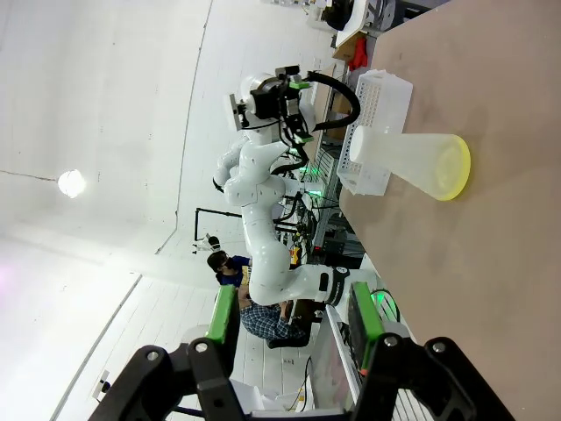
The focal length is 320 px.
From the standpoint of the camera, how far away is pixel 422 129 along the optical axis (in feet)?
1.863

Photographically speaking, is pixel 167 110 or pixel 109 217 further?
pixel 109 217

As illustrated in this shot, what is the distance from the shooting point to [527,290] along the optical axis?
0.265 m

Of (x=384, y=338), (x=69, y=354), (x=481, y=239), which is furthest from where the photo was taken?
(x=69, y=354)

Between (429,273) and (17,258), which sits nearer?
(429,273)

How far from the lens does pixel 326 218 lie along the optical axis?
204.0 centimetres

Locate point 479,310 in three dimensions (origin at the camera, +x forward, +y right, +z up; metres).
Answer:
(0.336, 0.251, -0.119)

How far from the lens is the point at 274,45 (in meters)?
3.832

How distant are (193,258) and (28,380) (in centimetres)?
272.1

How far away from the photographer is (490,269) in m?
0.333

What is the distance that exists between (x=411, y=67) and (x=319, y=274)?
2.098 feet

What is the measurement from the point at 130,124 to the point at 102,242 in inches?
68.76

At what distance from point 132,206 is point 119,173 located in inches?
22.58

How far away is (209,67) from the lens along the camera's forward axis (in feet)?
12.795

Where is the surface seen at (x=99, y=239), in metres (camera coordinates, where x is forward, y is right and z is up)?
(4.146, -2.679, -0.338)

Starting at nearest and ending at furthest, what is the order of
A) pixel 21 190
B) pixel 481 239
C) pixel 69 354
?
pixel 481 239
pixel 69 354
pixel 21 190

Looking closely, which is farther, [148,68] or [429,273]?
[148,68]

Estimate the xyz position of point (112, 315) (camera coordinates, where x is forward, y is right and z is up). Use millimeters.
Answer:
(2955, -1806, -1060)

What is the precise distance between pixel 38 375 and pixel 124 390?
10.415 ft

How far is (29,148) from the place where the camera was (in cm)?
404.8

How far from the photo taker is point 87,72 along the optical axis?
12.304ft

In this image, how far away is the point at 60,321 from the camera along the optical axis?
265.7 cm

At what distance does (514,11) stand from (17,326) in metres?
3.994
